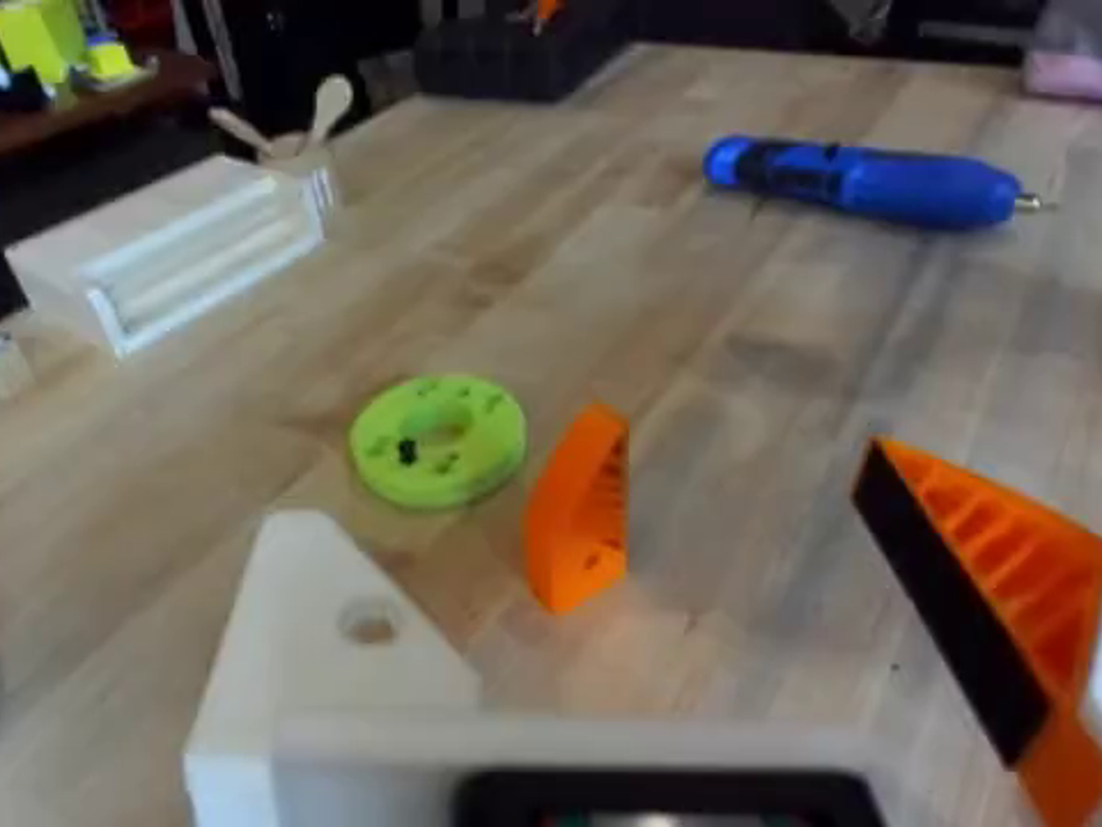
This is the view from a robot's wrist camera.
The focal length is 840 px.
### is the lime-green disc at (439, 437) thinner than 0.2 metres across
yes

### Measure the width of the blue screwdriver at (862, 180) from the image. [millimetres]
approx. 48 millimetres

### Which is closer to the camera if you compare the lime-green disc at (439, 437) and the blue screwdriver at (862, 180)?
the lime-green disc

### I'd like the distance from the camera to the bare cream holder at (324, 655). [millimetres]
approx. 103 millimetres

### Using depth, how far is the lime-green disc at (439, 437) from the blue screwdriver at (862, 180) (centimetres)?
approx. 35.3 centimetres

